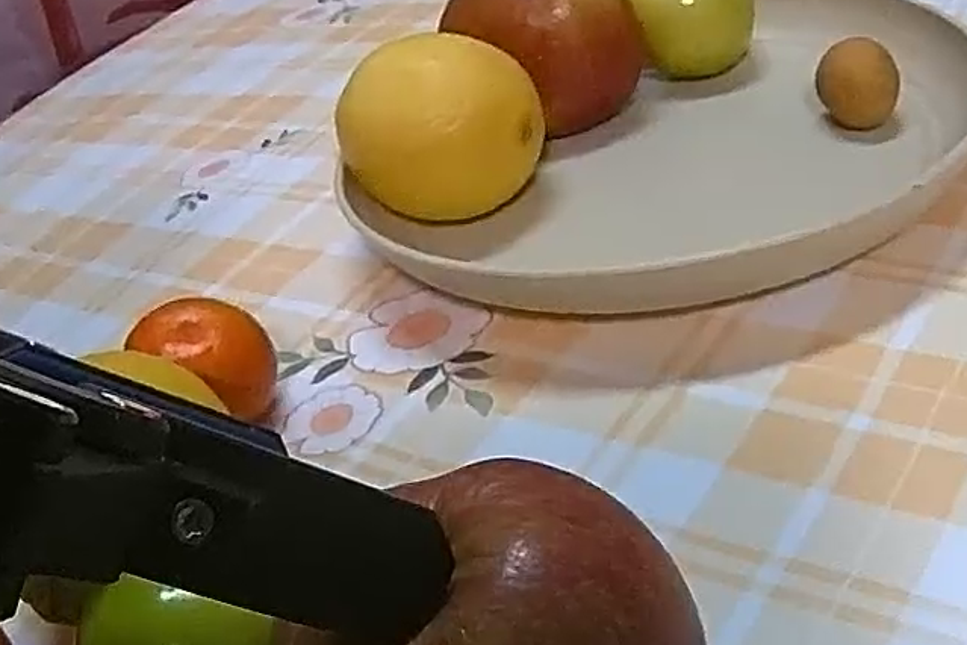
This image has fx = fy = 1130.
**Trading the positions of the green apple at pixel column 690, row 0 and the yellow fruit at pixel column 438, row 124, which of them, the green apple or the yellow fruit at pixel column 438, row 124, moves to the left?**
The green apple

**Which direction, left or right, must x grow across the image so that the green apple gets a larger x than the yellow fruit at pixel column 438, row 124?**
Right

